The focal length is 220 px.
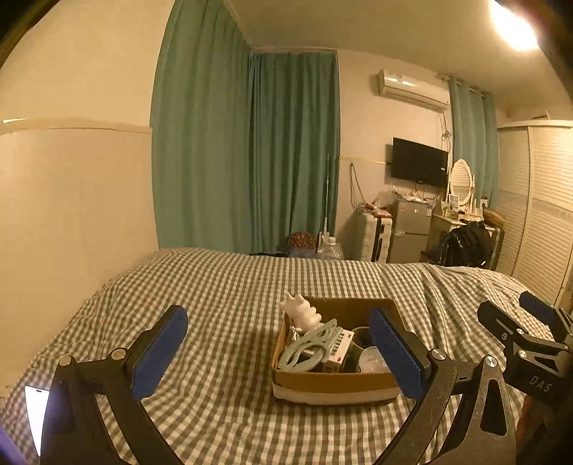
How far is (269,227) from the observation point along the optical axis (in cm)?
264.8

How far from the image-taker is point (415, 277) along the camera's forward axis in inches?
24.63

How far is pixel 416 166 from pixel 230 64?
218.8 centimetres

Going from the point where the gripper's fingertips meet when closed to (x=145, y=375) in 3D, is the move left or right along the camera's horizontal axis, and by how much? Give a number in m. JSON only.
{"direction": "left", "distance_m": 0.052}

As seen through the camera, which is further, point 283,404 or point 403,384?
point 283,404

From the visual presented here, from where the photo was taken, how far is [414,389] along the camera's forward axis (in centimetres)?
6.1

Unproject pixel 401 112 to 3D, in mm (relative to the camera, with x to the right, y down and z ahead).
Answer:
(1448, -1559, 1933)

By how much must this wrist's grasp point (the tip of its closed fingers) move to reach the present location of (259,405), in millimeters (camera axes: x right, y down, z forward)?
(-31, 236, 170)

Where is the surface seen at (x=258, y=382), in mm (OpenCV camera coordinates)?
(-37, 251, 344)

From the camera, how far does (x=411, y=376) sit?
0.217ft

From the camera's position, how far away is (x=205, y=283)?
24.49 inches

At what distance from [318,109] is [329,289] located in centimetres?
228.8

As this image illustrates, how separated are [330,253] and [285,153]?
4.285ft

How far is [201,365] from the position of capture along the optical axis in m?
0.372

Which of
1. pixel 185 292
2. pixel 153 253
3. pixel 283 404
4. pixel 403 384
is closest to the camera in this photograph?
pixel 403 384

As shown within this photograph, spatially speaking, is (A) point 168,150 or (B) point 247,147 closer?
(A) point 168,150

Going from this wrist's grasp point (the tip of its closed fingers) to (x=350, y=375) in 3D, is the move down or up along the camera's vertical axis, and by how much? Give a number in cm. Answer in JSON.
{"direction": "down", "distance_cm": 14.4}

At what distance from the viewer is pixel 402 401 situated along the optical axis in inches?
10.91

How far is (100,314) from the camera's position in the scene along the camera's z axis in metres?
0.407

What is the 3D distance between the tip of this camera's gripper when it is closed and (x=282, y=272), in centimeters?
57.9

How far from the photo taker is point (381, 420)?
24.9 centimetres

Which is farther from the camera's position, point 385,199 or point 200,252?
point 385,199

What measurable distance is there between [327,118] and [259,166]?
3.176 ft

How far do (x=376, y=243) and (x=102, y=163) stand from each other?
210.0 cm

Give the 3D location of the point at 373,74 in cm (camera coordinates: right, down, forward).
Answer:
(114.0, -204.4, 185.7)

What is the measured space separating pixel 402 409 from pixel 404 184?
8.042 feet

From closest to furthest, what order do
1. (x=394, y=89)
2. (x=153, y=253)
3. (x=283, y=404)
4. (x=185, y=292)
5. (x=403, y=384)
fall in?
(x=403, y=384), (x=283, y=404), (x=185, y=292), (x=153, y=253), (x=394, y=89)
